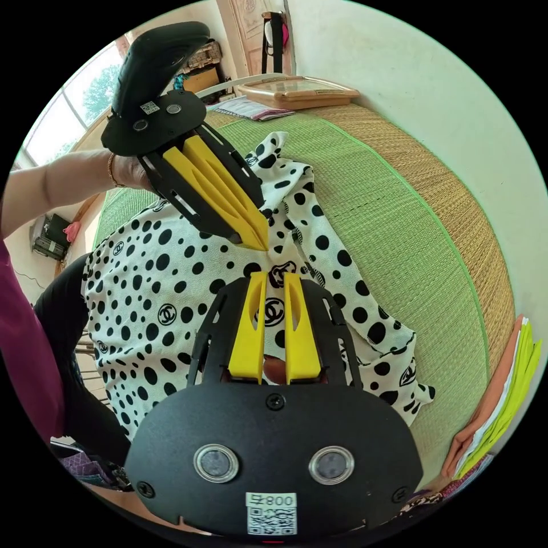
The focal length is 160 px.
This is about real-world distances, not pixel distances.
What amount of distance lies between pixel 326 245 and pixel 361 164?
19.3cm

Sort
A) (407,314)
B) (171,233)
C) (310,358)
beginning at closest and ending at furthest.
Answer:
1. (310,358)
2. (407,314)
3. (171,233)

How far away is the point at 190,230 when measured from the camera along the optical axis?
0.675 feet

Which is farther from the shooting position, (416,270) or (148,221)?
(148,221)

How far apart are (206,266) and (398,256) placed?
0.812 feet

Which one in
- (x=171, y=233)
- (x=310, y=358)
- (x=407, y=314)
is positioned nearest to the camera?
(x=310, y=358)

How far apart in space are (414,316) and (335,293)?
11.5 cm

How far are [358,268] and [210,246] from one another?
0.608 feet

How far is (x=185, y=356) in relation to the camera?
16.0 cm

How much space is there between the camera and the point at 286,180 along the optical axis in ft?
0.65

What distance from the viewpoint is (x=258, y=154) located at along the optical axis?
0.666 ft

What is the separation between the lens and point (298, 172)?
0.629 ft

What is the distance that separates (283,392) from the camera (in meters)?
0.05

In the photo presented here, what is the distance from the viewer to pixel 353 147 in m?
0.23

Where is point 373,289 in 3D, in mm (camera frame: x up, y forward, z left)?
(-14, 167, -115)

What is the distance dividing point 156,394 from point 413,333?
1.086ft

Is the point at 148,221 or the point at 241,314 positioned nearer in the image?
the point at 241,314

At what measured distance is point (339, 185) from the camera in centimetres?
20.8

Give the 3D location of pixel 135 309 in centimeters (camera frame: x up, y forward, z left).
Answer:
(-5.0, 18.7, 21.8)

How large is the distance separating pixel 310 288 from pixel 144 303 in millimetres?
239

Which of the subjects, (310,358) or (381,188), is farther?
(381,188)

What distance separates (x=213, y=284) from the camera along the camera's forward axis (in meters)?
0.18

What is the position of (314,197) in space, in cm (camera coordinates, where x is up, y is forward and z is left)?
(10.6, 19.4, -5.1)
